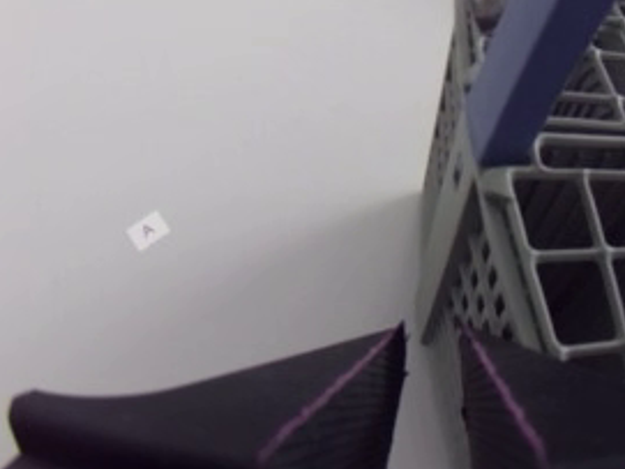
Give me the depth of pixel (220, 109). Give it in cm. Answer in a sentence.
Measured from the camera, pixel (220, 109) is 27.8 cm away.
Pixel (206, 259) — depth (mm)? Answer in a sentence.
The z-distance from the camera to pixel (206, 259) is 232 mm.
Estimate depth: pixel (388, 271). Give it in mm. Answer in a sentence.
The distance between the lens and pixel (388, 271) is 224 mm.
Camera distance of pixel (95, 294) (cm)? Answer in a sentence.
The estimated depth of pixel (95, 294) from the camera is 22.6 cm.
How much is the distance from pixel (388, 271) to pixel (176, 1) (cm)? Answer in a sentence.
The straight-line distance between pixel (388, 271) and pixel (176, 1) is 24.8 cm.
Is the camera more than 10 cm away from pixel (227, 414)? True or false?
False.
